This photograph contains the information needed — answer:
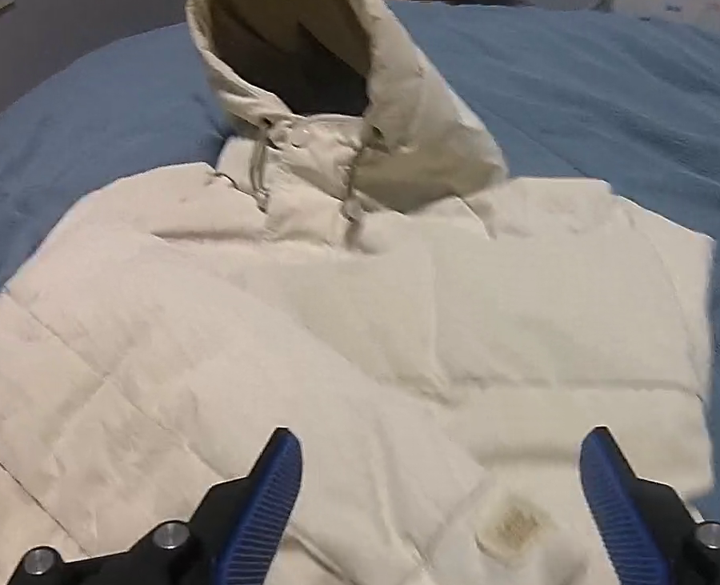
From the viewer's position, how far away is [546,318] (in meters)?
0.25

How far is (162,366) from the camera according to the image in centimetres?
24.2

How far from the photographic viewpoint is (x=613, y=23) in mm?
635

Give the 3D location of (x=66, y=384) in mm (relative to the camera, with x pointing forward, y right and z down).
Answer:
(257, -181, 52)

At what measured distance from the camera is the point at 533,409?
21.8 cm

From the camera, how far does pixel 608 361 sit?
0.22 m

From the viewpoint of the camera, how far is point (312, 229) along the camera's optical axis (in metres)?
0.37

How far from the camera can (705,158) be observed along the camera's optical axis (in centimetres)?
34.7

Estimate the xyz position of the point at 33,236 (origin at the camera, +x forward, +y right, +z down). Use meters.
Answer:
(0.448, -0.359, -0.063)

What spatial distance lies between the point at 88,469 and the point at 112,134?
1.695 ft

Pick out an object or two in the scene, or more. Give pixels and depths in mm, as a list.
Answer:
- jacket (366,306): 276 mm
- hood (302,26): 401 mm

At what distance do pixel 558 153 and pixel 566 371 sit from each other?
0.836 ft

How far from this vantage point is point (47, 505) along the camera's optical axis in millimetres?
230

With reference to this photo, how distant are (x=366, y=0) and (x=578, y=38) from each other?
0.47 meters

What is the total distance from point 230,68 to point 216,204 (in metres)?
0.14

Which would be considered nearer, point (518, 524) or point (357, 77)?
point (518, 524)

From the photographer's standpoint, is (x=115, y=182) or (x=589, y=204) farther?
(x=115, y=182)

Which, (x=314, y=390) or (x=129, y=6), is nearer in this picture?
(x=314, y=390)
